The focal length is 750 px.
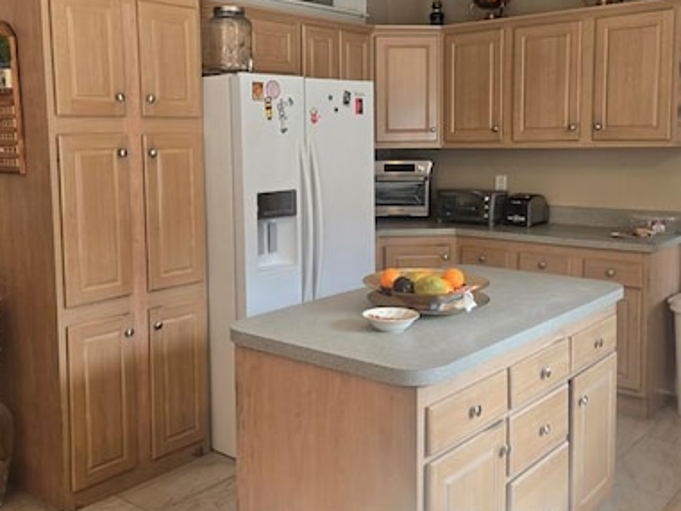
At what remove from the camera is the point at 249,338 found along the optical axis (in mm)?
2109

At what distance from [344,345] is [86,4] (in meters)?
1.71

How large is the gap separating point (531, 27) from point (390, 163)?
1.19m

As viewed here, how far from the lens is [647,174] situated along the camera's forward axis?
14.4 ft

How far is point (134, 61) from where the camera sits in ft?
9.73

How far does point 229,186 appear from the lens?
3.27 m

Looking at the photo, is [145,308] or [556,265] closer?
[145,308]

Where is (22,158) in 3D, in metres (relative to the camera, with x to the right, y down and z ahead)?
(-1.21, -0.37, 2.82)

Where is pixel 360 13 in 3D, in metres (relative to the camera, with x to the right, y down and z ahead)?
(0.13, -1.56, 4.78)

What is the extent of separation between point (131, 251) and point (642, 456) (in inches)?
96.6

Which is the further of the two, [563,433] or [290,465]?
[563,433]

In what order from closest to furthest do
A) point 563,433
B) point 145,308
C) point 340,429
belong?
point 340,429 → point 563,433 → point 145,308

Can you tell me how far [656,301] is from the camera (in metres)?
4.01

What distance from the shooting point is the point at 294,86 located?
341cm

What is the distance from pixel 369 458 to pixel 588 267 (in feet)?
8.25

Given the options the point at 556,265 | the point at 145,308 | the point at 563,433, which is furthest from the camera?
the point at 556,265

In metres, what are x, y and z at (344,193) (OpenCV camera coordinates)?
(0.02, -0.31, 3.74)

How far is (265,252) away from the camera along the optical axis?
343 centimetres

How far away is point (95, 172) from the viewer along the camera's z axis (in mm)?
2884

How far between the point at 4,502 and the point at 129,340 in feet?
2.62

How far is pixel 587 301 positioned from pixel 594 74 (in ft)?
6.80

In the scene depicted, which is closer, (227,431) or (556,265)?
(227,431)

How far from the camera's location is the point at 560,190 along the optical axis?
4731mm
